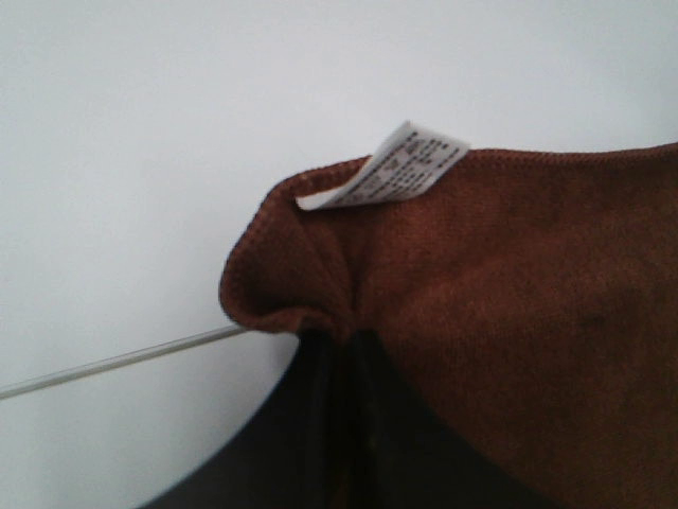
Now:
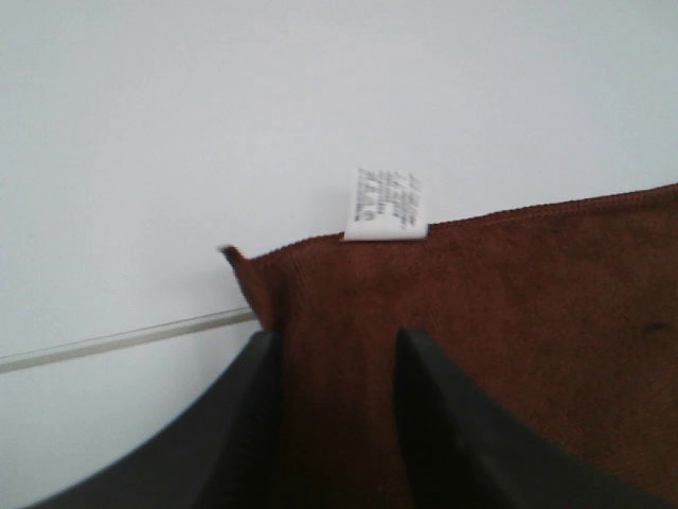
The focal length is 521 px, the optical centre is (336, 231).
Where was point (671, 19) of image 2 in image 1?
[578, 41]
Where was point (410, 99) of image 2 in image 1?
[345, 127]
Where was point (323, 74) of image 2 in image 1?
[268, 103]
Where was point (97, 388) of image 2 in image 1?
[82, 403]
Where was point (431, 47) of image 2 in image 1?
[365, 74]
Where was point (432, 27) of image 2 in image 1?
[367, 53]
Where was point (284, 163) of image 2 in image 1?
[234, 193]
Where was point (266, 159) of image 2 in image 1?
[218, 189]
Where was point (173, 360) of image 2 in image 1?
[143, 376]
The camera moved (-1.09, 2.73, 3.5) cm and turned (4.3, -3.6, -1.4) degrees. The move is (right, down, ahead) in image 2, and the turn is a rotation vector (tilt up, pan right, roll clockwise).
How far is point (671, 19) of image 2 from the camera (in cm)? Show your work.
Match in image 1: (578, 41)
Lens distortion: small
With the camera's turn undone = (578, 41) rotated by (-4.3, 3.6, 1.4) degrees = (617, 85)
Shift in y = 85 - 19 = 66 px
Pixels from centre = 85 - 231 = -146 px
Depth = (focal length × move down - pixels from centre × move ahead) / shift = (521 × 2.73 - (-146) × 3.5) / 66 = (1422.33 - (-511)) / 66 = 1933.33 / 66 = 29.3 cm
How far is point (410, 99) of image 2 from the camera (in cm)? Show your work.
Match in image 1: (345, 127)
Lens distortion: small
With the camera's turn undone = (345, 127) rotated by (-4.3, 3.6, 1.4) degrees = (380, 168)
Shift in y = 168 - 99 = 69 px
Pixels from centre = 168 - 231 = -63 px
Depth = (focal length × move down - pixels from centre × move ahead) / shift = (521 × 2.73 - (-63) × 3.5) / 69 = (1422.33 - (-220.5)) / 69 = 1642.83 / 69 = 23.8 cm
